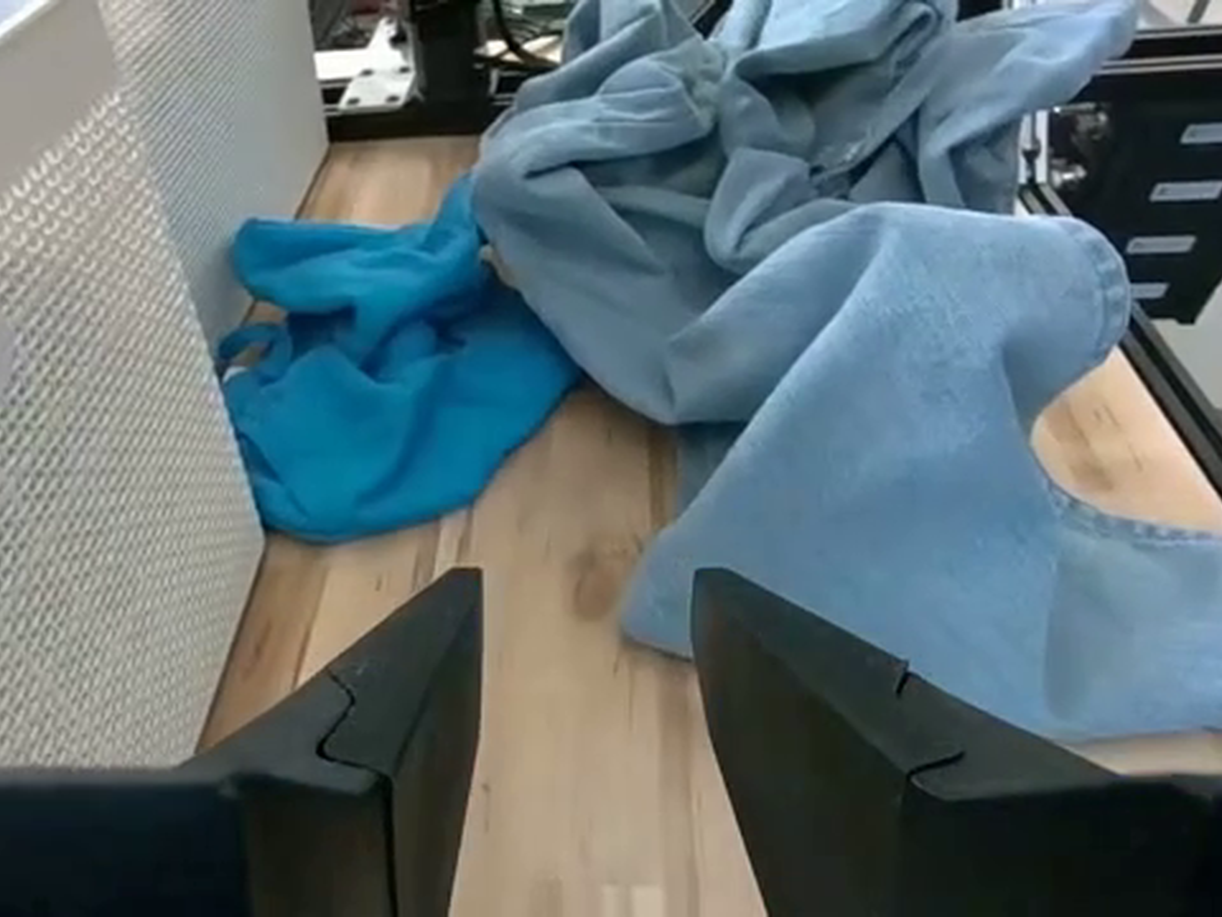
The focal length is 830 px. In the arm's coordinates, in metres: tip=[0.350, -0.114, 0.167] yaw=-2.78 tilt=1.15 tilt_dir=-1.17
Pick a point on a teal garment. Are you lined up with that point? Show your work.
Teal garment: at (378, 383)
Going straight down, the gripper lands: below the picture
Offset right in the picture ≈ -0.094 m
Offset up in the picture ≈ 0.243 m
Picture right, in the arm's axes = (cos(yaw), sin(yaw)) = (cos(-2.78), sin(-2.78)) = (-0.935, -0.354)
Picture up, in the arm's axes = (-sin(yaw), cos(yaw)) = (0.354, -0.935)
Move = offset right × picture right + offset up × picture up = -0.094 × (-0.935, -0.354) + 0.243 × (0.354, -0.935) = (0.174, -0.194) m
New position = tip + move = (0.350, -0.114) + (0.174, -0.194) = (0.524, -0.308) m
Distance to move = √(0.174² + (-0.194)²) = 0.261 m
Lined up (within 0.02 m)? 0.261 ≥ 0.02, so no
